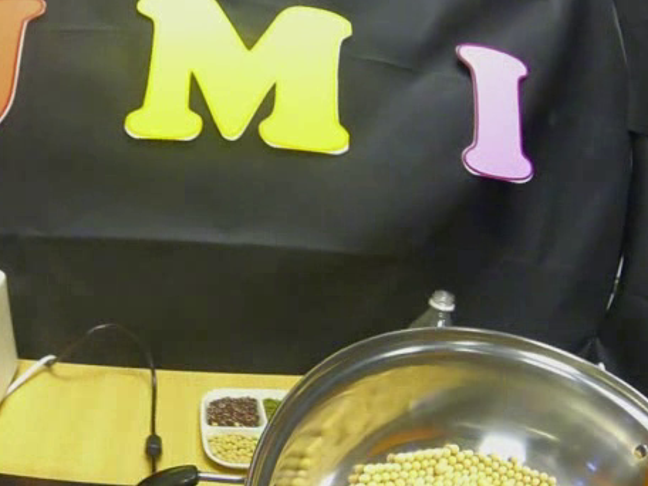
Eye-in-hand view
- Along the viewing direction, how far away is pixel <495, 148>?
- Approximately 75.6 centimetres
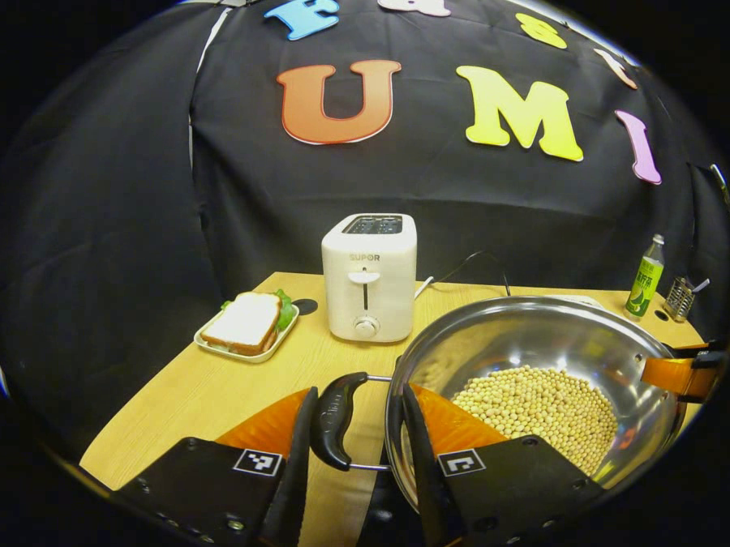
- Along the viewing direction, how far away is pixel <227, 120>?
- Approximately 49.6 centimetres
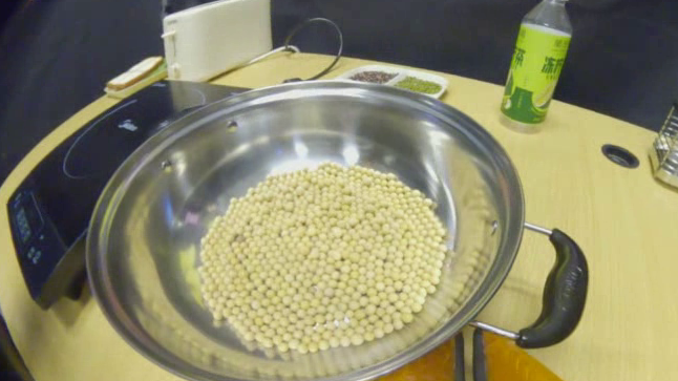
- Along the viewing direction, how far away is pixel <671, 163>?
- Approximately 24.8 centimetres
